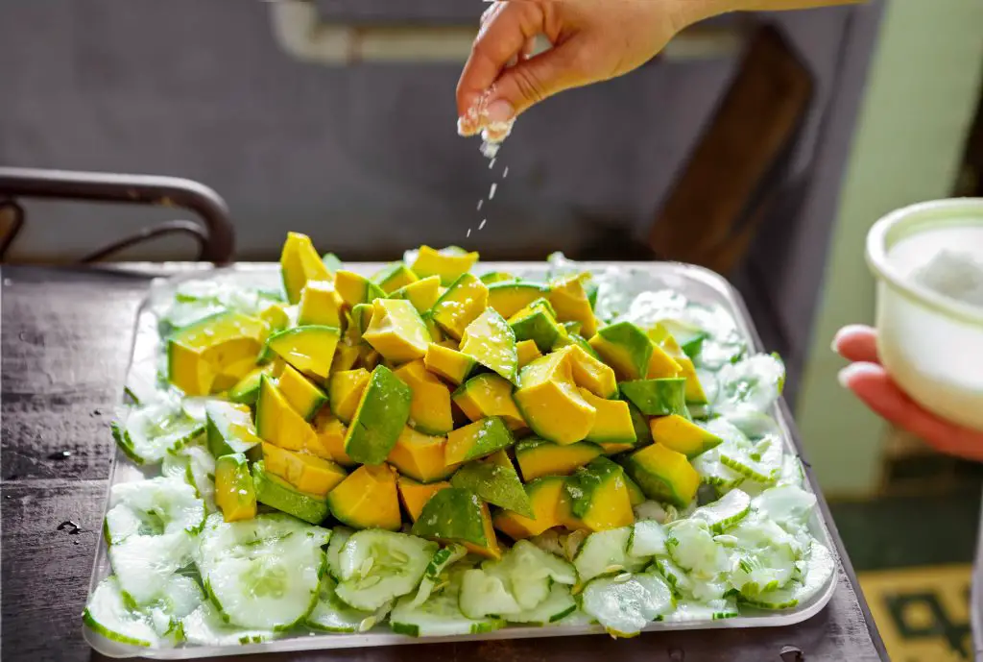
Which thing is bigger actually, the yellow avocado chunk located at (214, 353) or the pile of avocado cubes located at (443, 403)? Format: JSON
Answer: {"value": "pile of avocado cubes"}
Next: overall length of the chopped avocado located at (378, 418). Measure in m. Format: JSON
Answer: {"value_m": 0.04}
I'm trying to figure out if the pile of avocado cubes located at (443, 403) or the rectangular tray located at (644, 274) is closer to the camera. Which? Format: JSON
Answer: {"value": "pile of avocado cubes"}
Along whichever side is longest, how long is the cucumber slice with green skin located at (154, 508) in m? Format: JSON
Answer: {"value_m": 0.05}
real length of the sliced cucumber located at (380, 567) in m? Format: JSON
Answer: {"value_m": 0.05}
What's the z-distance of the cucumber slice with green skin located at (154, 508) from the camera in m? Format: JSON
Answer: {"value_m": 0.68}
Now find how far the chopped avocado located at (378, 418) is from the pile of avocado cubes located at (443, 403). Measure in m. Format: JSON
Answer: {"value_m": 0.03}
